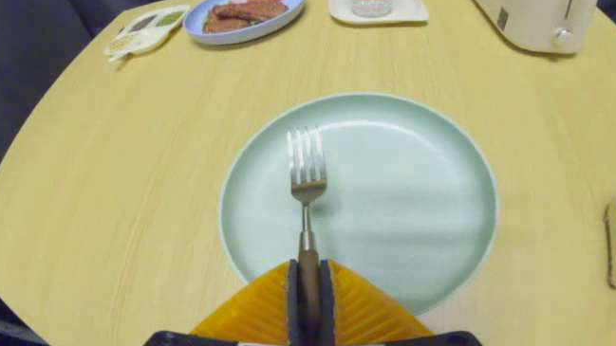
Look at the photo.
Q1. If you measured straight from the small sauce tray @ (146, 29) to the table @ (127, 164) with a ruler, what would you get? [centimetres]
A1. 34.7

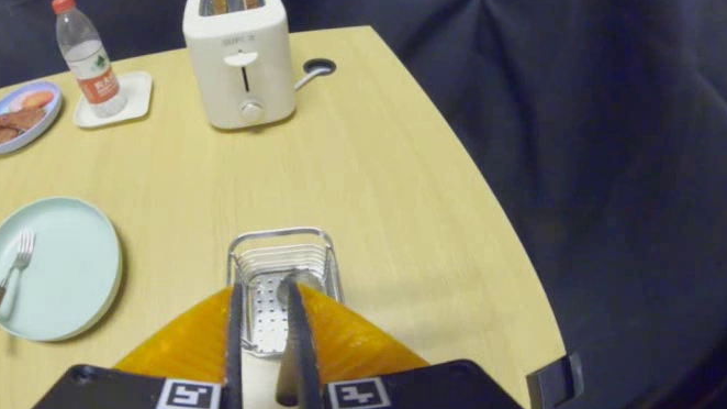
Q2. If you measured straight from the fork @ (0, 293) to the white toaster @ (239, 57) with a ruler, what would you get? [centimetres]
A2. 42.1

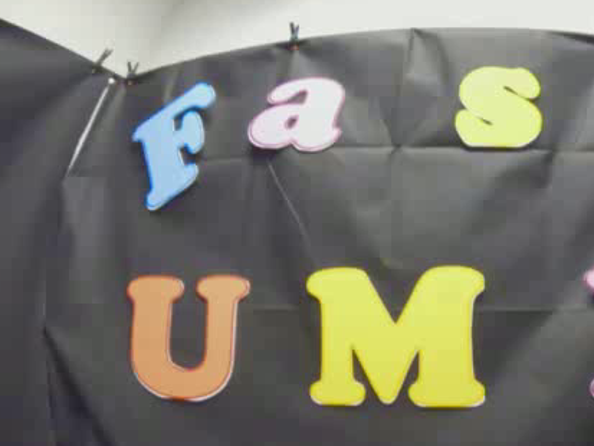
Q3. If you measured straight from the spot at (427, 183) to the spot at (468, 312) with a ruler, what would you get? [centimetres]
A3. 30.8

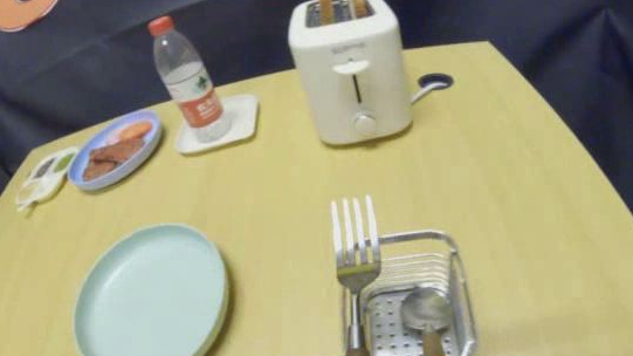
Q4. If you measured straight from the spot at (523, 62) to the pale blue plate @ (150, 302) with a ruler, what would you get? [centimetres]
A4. 92.2

